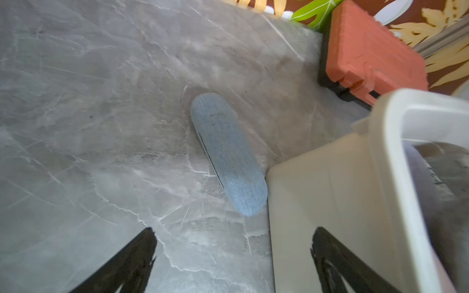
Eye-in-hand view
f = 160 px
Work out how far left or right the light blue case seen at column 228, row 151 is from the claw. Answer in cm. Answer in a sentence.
The arm's lateral step to align the jaws with the light blue case is 0.6 cm to the left.
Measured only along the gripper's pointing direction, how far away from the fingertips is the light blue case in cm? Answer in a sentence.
The light blue case lies ahead of the gripper tips, along the gripper axis, by 12.0 cm.
